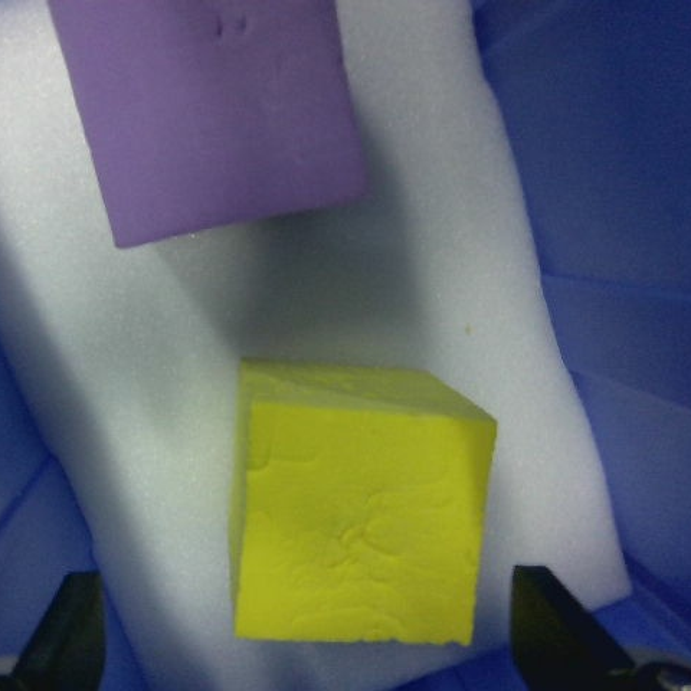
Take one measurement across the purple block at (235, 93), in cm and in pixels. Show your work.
Actual size ≈ 5.6 cm
Edges: (84, 124), (344, 71)
Size in the image = √((344 - 84)² + (124 - 71)²) = 265 px
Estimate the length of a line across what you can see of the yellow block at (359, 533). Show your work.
Actual size ≈ 7.7 cm
Edges: (354, 641), (369, 367)
Size in the image = √((369 - 354)² + (641 - 367)²) = 274 px
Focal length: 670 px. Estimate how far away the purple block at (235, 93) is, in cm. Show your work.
Distance = focal length · actual size / size in the image = 670 · 5.6 / 265 = 14.2 cm
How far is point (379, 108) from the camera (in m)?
0.199
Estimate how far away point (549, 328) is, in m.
0.214
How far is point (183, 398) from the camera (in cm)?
21.0
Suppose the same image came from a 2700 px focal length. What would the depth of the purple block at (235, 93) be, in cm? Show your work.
Distance = focal length · actual size / size in the image = 2700 · 5.6 / 265 = 57.1 cm
